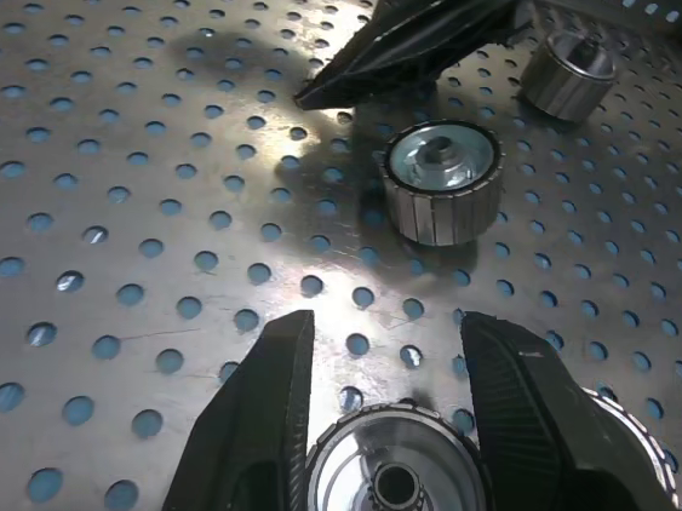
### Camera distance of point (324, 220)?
About 154 millimetres

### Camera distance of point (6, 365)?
About 109 millimetres

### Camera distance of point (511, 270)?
About 161 millimetres

